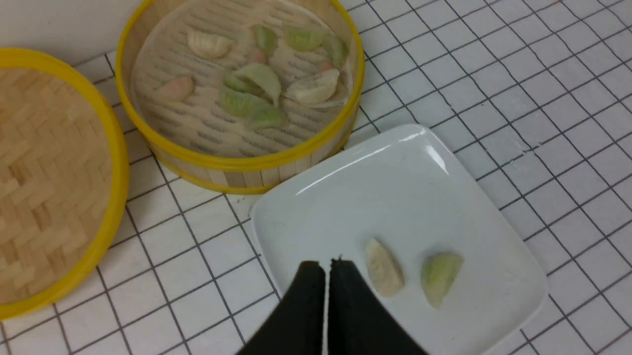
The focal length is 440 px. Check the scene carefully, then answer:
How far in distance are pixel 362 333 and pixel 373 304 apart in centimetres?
1.2

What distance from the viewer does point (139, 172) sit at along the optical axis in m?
0.485

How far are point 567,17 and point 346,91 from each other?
1.187 feet

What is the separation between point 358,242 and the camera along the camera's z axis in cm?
45.7

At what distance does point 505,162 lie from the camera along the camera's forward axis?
1.669 feet

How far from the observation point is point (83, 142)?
43.8cm

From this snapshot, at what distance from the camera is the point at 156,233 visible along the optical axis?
458 millimetres

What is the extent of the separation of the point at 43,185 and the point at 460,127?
454 millimetres

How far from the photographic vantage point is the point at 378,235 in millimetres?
461

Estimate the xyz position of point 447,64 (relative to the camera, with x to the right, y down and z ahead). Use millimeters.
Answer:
(164, -151, 567)

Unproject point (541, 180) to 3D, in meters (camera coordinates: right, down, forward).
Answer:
(0.250, -0.003, 0.501)

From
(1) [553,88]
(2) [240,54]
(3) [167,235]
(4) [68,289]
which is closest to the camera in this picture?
(4) [68,289]

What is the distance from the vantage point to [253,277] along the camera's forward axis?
0.443 metres

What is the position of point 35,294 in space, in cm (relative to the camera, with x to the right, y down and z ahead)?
(-25.8, 10.2, 40.9)

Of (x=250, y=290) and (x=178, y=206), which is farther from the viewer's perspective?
(x=178, y=206)

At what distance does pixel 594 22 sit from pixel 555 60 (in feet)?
0.335

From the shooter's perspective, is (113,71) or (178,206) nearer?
(178,206)

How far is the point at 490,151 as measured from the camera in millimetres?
514

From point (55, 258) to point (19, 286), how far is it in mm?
42

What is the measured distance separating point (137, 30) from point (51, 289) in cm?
27.4

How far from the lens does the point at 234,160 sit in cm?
41.6

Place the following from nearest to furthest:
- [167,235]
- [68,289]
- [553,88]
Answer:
[68,289] < [167,235] < [553,88]

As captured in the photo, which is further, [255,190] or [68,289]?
[255,190]
